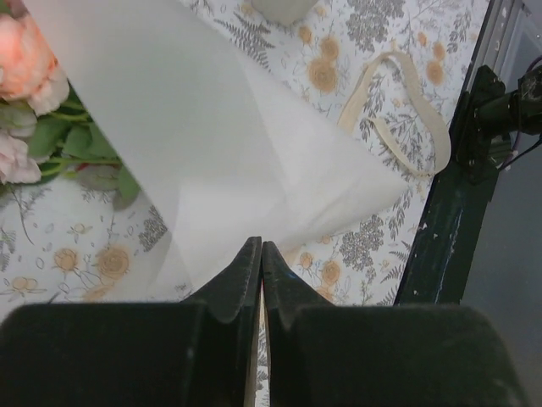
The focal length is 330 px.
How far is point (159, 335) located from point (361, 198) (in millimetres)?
360

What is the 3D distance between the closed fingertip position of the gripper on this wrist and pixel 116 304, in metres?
0.117

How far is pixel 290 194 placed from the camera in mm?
312

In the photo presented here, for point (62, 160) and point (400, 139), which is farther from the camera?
point (400, 139)

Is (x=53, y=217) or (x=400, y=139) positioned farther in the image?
(x=400, y=139)

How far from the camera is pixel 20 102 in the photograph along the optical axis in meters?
0.230

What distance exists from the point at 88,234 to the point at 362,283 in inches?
12.84

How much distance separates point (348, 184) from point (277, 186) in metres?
0.093

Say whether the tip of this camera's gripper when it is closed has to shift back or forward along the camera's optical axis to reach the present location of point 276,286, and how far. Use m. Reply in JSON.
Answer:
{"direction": "back", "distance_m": 0.059}

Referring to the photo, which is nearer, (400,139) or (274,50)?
(274,50)

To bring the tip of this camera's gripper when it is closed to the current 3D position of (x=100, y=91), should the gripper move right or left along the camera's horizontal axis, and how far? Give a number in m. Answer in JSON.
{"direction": "left", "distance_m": 0.116}

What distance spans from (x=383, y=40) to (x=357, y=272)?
13.20 inches

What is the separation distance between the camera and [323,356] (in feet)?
0.100

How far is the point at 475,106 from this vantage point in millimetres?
546

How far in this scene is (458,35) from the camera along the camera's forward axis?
55.6 cm

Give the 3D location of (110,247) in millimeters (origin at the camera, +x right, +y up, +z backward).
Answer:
(-145, -38, -312)

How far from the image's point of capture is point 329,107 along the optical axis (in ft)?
1.412

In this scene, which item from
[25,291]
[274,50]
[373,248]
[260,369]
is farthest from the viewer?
[373,248]

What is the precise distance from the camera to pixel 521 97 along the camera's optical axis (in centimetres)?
46.8

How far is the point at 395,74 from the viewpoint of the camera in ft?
1.595

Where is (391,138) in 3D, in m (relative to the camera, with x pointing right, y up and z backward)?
(0.181, 0.097, -0.472)

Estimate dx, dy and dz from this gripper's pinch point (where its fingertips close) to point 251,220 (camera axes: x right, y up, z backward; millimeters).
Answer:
(-10, 5, -147)

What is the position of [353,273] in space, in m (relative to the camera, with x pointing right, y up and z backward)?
(0.115, -0.086, -0.429)

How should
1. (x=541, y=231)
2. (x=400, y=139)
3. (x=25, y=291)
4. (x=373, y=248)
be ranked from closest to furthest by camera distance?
(x=25, y=291) < (x=373, y=248) < (x=400, y=139) < (x=541, y=231)

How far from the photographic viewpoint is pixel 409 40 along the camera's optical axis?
50.3cm

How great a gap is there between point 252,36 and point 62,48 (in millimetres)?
227

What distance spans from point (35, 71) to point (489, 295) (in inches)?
26.11
